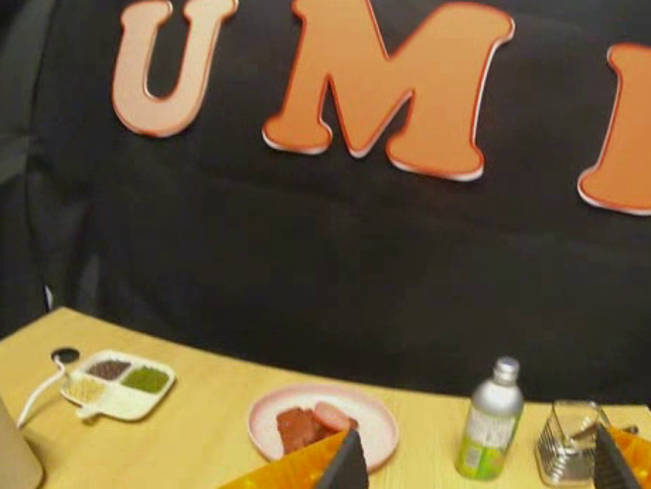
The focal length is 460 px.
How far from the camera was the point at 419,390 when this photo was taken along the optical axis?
0.765 meters

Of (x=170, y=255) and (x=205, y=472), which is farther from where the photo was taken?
(x=170, y=255)

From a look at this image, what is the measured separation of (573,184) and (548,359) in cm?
34.1

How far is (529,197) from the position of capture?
25.69 inches

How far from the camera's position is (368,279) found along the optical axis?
29.56 inches

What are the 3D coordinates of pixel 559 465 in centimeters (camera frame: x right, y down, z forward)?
(24.7, 29.9, 42.9)

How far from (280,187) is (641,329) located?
2.198 ft

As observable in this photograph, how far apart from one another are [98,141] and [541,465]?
39.28 inches

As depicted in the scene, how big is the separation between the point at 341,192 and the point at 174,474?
0.521m

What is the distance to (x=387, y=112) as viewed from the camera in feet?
2.244

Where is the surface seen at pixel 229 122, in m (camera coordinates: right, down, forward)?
(-0.175, -0.231, 0.765)

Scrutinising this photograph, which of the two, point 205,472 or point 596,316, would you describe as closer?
point 205,472

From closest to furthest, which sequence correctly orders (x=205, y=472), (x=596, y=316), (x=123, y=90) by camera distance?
(x=205, y=472)
(x=596, y=316)
(x=123, y=90)

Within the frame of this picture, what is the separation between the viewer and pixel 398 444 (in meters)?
0.542

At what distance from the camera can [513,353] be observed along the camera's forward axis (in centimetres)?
70.8

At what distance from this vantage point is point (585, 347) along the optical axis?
2.202ft

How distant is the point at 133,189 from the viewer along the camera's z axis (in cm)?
85.6

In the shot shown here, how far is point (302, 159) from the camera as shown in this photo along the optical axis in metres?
0.741

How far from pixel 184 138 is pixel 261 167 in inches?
6.74

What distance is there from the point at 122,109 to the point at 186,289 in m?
0.415

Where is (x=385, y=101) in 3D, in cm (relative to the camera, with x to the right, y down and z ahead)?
(8.1, -25.1, 68.2)

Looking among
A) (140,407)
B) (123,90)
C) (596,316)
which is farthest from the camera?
(123,90)
